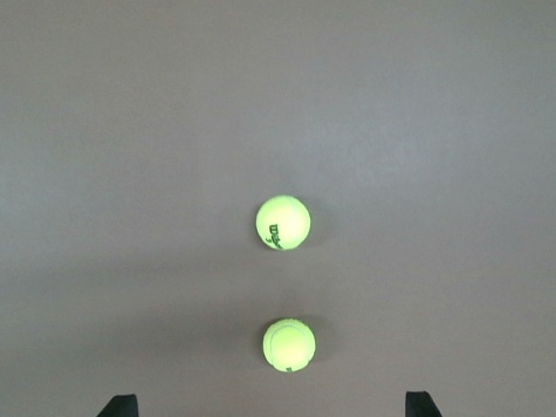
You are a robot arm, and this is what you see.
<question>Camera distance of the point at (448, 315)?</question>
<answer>approximately 0.597 meters</answer>
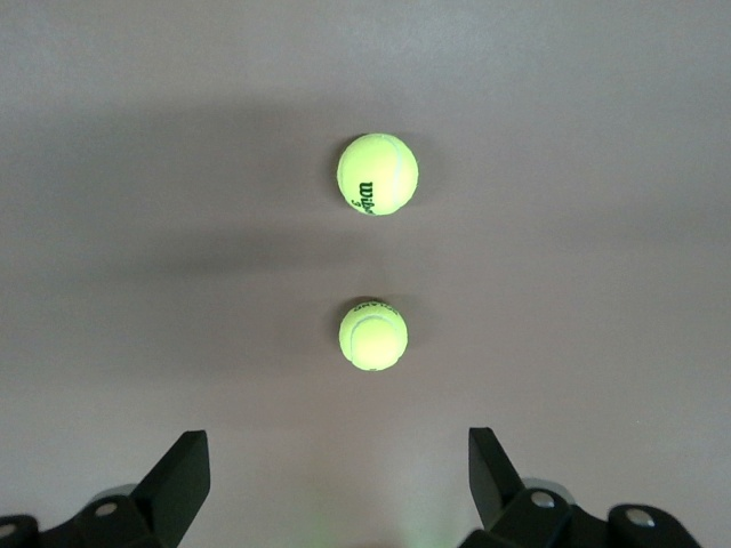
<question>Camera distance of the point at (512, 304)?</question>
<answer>approximately 0.464 meters</answer>
